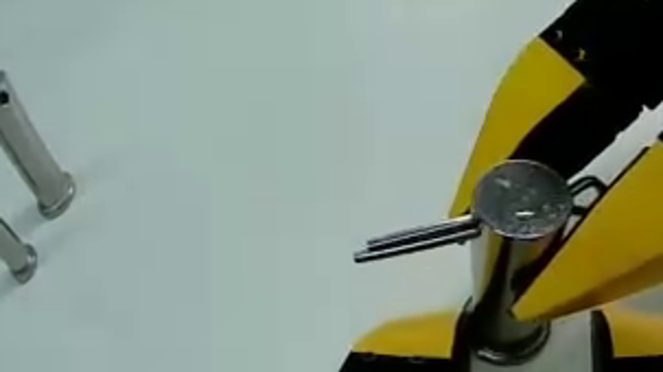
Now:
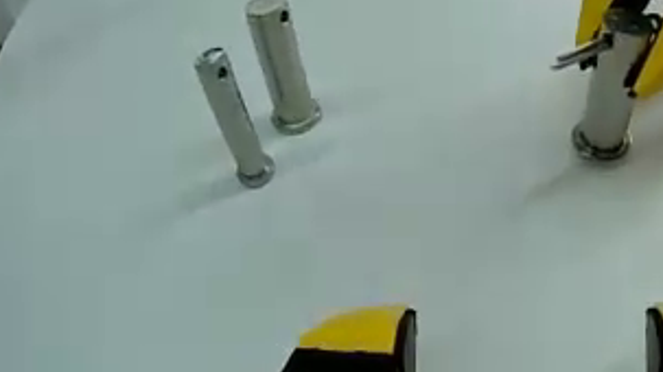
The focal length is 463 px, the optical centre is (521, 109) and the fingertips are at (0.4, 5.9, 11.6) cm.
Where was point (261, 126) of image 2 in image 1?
[20, 216]
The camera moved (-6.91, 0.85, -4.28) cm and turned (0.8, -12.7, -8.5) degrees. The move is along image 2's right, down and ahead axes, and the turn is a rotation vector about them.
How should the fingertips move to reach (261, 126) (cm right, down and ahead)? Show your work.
In image 1: (20, 216)
Lens distortion: too large to triangulate
Depth by eye ~ 20.5 cm
Right of the camera ~ -13.0 cm
Down from the camera ~ 0.8 cm
From the fingertips = (right, down, depth) - fingertips = (-13.0, 0.8, 20.5) - (0.4, 5.9, 11.6) = (-13.4, -5.1, 8.9) cm
Would the fingertips close on that exact spot? no
